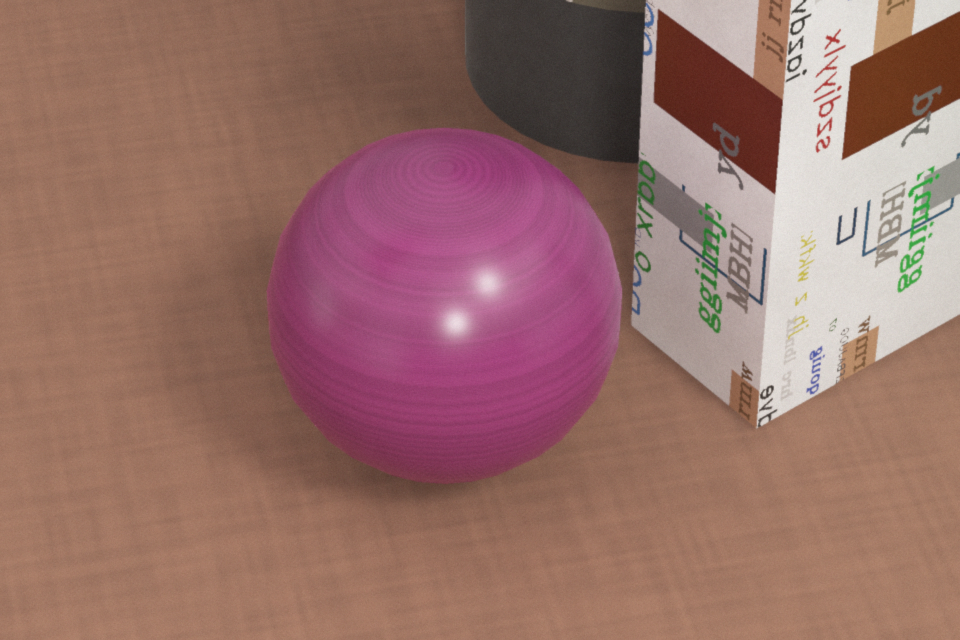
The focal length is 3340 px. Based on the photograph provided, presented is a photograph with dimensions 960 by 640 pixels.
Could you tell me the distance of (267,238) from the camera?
2.279 feet

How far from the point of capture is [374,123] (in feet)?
2.373

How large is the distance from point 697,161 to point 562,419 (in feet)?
0.184

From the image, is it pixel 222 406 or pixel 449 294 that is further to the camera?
pixel 222 406

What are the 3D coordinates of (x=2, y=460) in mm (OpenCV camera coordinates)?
(-92, 27, 645)

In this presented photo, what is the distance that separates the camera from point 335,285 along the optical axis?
60.2 centimetres

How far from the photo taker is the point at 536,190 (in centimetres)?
60.9

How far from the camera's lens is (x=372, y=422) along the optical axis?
23.89 inches

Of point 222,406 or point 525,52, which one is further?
point 525,52

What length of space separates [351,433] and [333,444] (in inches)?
0.59

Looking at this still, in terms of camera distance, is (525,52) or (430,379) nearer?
(430,379)

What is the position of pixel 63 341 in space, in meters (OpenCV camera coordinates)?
(-0.084, 0.004, 0.671)

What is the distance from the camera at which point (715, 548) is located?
628 millimetres

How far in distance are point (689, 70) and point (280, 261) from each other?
0.083m

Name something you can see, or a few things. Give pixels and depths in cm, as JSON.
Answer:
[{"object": "ball", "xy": [444, 305], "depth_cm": 59.5}]

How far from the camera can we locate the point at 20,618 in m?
0.614

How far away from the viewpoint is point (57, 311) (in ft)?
2.222
